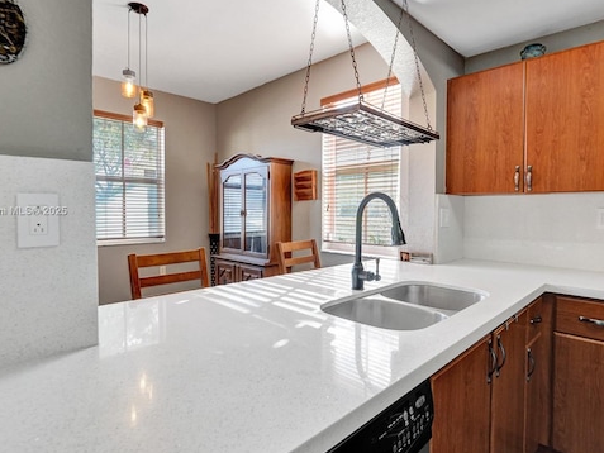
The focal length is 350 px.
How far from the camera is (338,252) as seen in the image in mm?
3070

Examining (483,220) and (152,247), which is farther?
(152,247)

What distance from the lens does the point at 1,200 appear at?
2.51 ft

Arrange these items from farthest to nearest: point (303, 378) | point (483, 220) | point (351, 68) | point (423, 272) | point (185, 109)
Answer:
point (185, 109) → point (351, 68) → point (483, 220) → point (423, 272) → point (303, 378)

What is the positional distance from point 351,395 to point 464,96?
6.80 feet

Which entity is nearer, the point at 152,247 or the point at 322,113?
the point at 322,113

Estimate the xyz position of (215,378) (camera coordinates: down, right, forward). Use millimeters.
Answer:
(309, -174, 735)

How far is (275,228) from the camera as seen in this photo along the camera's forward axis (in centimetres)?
328

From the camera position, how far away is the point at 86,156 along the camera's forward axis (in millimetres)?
878

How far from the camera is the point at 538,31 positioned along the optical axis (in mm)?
2008

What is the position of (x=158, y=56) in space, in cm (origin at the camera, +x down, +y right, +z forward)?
(-149, -124, 304)

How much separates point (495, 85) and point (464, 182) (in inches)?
23.3

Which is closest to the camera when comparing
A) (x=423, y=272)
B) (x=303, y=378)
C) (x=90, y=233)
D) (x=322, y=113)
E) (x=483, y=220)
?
(x=303, y=378)

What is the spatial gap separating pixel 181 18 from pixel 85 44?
186cm

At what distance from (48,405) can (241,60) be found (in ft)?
9.93

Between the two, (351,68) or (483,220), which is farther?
(351,68)

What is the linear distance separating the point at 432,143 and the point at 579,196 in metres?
0.88

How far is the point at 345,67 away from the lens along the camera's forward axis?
291 centimetres

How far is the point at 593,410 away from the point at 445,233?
3.62ft

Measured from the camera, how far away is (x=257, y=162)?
3382 millimetres

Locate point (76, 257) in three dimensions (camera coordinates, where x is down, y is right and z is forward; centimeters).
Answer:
(7, -54, 87)

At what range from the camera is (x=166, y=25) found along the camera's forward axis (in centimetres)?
250

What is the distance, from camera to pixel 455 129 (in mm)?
2205
